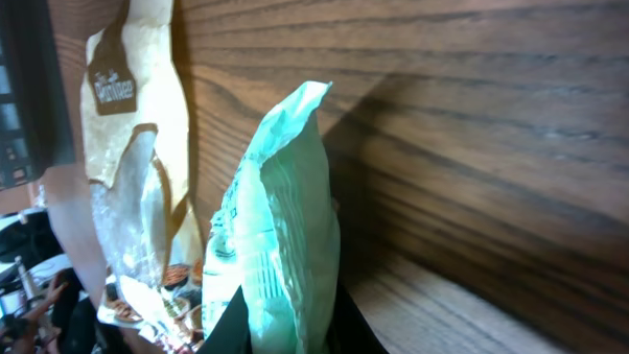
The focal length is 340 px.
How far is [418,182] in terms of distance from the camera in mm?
94

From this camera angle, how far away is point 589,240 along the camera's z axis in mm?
71

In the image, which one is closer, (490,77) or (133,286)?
(490,77)

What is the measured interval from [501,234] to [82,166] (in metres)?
0.431

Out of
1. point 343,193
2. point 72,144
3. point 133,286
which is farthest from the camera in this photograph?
point 72,144

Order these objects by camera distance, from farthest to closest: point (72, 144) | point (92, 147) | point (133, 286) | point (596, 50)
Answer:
point (72, 144) → point (92, 147) → point (133, 286) → point (596, 50)

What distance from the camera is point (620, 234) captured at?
0.221 ft

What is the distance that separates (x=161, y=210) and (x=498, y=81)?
0.558 ft

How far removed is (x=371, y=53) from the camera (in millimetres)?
95

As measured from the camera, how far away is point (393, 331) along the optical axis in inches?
4.44

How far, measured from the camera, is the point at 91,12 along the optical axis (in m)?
0.246

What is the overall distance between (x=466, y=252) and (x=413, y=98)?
4.3 centimetres

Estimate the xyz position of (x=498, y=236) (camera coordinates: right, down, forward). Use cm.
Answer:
(4.5, 1.4, 8.3)

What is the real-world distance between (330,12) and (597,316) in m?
0.100

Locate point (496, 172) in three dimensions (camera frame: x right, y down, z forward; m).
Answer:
(0.043, -0.001, 0.080)

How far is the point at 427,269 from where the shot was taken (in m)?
0.099

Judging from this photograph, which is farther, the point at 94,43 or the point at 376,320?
the point at 94,43

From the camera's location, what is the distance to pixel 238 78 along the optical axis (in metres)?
0.140

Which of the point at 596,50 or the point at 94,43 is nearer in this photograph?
the point at 596,50

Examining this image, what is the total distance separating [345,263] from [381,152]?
44mm

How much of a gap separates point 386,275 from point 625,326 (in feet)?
0.183

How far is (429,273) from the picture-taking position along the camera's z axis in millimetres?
98

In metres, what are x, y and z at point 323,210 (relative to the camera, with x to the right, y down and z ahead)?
(0.002, 0.008, 0.080)
